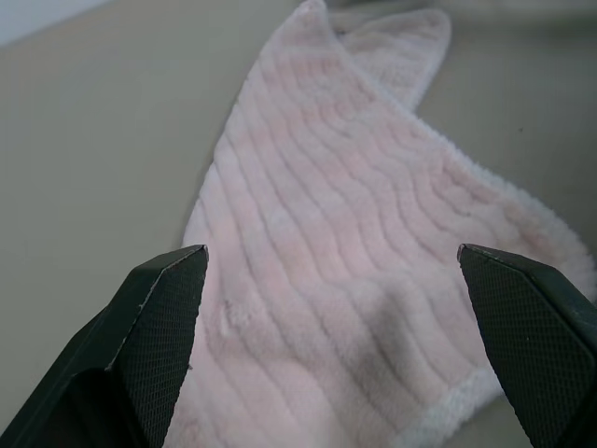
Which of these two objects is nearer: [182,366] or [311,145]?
[182,366]

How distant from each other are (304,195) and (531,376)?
0.430 feet

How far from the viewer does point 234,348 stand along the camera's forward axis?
132 mm

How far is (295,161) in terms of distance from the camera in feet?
0.68

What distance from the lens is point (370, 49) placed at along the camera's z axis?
1.008 ft

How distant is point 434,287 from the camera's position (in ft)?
0.47

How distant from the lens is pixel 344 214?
17.1cm

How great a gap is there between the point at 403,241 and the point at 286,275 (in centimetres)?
5.3

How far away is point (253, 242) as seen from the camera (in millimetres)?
171

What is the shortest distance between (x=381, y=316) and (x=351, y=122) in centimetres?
13.2

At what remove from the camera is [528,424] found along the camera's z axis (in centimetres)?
7.0

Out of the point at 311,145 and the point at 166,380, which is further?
the point at 311,145

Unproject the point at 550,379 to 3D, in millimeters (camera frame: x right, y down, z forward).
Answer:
(45, 27, 64)

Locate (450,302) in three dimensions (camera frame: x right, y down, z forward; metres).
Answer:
(0.056, 0.029, 0.136)

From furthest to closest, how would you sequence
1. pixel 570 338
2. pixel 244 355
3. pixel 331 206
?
1. pixel 331 206
2. pixel 244 355
3. pixel 570 338

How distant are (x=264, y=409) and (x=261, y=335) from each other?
0.080 feet

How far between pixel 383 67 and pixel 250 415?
25.7 cm

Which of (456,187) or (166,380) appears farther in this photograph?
(456,187)

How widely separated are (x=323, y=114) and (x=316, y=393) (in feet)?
0.57

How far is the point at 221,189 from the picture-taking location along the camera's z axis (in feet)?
0.69

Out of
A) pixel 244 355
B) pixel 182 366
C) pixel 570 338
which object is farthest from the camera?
pixel 244 355

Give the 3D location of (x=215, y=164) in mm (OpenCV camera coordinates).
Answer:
(-54, -39, 231)

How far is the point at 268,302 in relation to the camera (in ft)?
0.47
